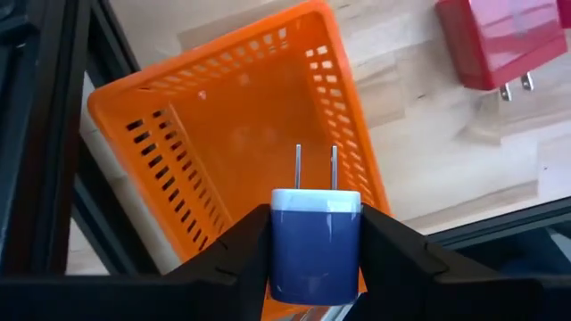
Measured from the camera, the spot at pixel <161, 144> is 158 mm away.
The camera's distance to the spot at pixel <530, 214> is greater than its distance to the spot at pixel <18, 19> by 114 mm.
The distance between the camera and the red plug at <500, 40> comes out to 149 mm.
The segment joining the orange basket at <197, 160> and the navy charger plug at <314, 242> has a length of 128 mm.
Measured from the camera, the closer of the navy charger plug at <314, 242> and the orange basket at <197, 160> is the navy charger plug.
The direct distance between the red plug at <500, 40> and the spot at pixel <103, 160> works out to 243 mm.
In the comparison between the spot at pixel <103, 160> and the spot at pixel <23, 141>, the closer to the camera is the spot at pixel <23, 141>.
